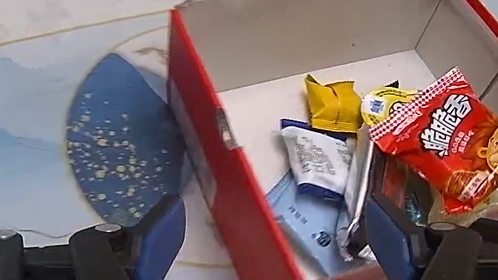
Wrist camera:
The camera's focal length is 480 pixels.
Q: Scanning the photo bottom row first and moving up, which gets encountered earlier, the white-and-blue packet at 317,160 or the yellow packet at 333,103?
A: the white-and-blue packet
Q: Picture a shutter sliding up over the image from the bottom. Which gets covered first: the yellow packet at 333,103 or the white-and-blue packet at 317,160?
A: the white-and-blue packet
